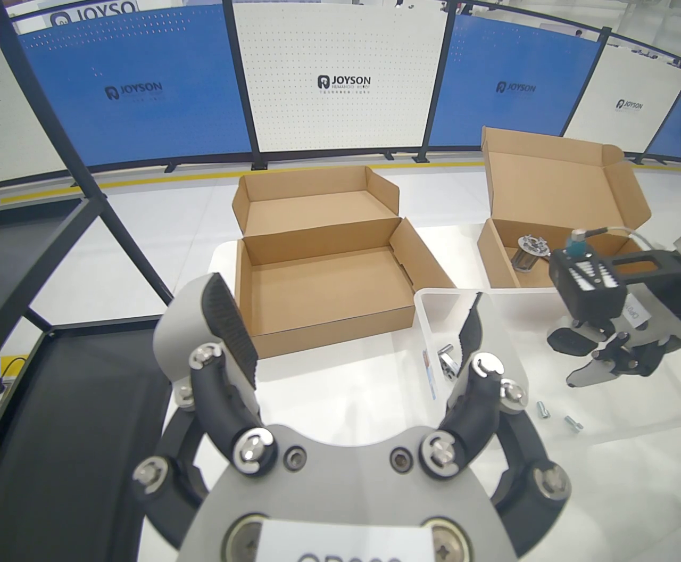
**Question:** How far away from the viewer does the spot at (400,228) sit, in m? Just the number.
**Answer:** 0.517

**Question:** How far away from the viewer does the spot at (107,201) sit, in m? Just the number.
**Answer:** 0.441

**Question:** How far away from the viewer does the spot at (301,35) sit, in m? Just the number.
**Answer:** 1.503

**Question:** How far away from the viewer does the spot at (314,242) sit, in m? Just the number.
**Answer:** 0.507

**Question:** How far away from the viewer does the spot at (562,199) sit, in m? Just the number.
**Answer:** 0.543

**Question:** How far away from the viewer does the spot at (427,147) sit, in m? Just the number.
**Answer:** 2.126

